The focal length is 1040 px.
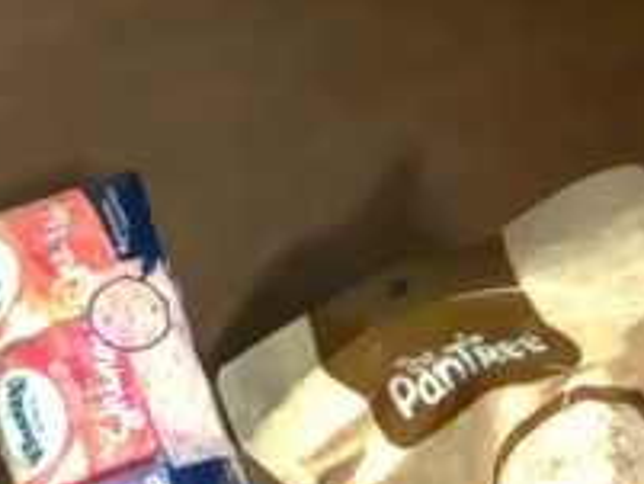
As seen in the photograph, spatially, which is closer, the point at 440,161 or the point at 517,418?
the point at 517,418

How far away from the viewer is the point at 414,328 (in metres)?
0.345

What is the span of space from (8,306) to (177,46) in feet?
0.549

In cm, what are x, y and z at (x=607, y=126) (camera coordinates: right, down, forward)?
(10.8, -4.5, 44.6)

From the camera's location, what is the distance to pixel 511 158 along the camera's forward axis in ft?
1.437

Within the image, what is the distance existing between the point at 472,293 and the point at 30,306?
141mm

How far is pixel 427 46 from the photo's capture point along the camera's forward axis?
0.462 meters

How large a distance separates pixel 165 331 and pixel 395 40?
189 mm

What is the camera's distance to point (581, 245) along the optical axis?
329mm

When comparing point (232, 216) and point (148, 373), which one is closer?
point (148, 373)

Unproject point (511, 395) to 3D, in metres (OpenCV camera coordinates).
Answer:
(0.056, 0.048, 0.340)

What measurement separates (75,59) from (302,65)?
0.100 metres

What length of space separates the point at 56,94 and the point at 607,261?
24.1 cm

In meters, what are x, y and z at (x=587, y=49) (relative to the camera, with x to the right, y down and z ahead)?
(0.105, -0.078, 0.463)

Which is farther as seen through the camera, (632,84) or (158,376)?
(632,84)

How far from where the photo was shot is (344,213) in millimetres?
425

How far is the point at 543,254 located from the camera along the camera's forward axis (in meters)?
0.332

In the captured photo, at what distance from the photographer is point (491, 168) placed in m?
0.436

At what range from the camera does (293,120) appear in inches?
17.48

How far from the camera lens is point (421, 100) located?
449mm

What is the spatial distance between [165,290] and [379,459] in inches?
3.59
